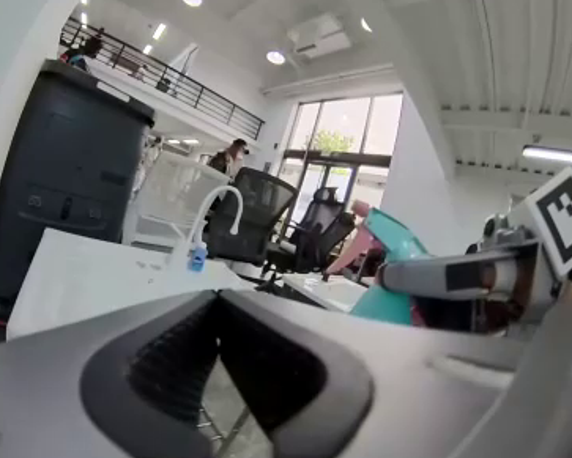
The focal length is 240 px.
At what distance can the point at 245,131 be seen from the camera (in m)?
6.811

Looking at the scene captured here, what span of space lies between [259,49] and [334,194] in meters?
6.028

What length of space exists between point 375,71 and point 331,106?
1.680 meters

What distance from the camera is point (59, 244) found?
470mm

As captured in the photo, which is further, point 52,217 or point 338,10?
point 338,10

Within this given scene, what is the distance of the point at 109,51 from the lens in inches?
133.68

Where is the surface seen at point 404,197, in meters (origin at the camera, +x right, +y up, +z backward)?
(2.393, 0.558, -4.769)

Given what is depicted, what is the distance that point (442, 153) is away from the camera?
3.345 meters

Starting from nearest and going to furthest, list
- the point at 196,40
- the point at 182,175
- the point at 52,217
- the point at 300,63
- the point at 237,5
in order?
the point at 52,217 < the point at 182,175 < the point at 237,5 < the point at 196,40 < the point at 300,63

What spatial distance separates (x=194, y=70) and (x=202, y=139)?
196.1 cm

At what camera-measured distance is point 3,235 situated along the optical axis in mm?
435

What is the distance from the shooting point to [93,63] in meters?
3.195

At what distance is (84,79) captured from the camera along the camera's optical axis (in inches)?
18.05

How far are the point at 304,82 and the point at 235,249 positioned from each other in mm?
6032

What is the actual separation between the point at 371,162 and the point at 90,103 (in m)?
5.665

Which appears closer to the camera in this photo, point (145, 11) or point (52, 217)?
point (52, 217)

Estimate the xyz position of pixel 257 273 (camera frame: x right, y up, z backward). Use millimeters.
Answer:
(-279, -457, -2469)

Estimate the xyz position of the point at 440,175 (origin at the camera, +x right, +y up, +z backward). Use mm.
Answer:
(3017, 894, -4365)

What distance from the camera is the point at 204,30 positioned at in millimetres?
4428

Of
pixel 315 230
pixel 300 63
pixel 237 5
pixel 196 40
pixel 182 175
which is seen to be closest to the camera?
pixel 182 175

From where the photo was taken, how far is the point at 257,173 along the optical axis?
4.398ft

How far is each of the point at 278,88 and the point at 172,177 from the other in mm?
6610

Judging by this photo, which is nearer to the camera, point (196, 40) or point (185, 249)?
point (185, 249)
